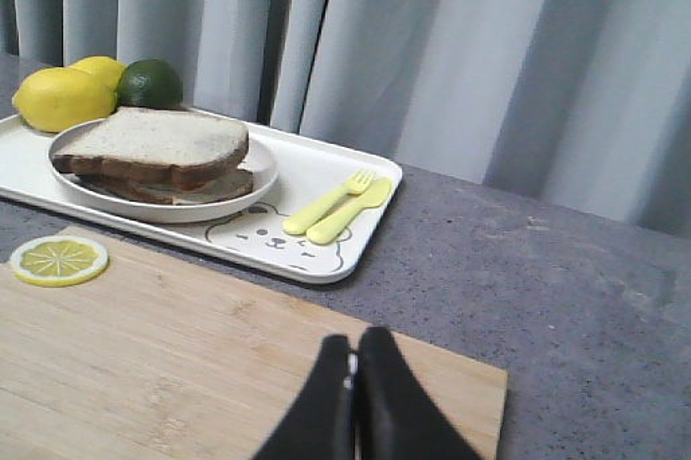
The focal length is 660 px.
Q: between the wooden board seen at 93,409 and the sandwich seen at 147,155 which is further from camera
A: The sandwich.
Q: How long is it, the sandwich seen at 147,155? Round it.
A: Roughly 14 cm.
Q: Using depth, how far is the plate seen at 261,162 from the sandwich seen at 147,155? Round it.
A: Roughly 14 cm.
